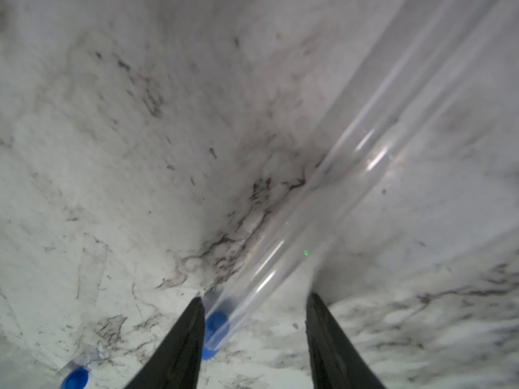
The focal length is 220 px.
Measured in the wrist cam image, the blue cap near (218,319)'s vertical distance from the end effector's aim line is 2 centimetres down.
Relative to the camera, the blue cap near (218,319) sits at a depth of 11 centimetres.
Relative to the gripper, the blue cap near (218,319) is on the left.
